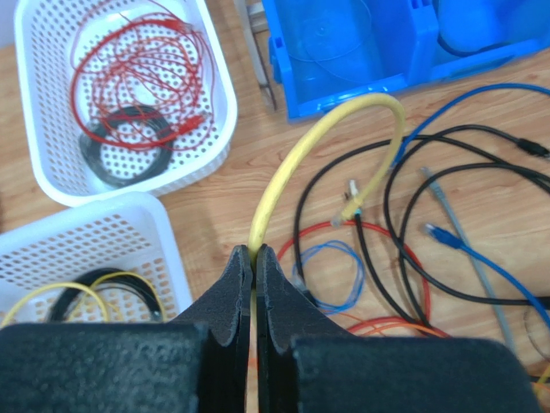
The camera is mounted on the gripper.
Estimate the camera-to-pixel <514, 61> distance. 18.9 inches
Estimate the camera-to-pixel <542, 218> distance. 16.6 inches
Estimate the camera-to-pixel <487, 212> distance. 16.9 inches
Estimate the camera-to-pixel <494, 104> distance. 18.4 inches
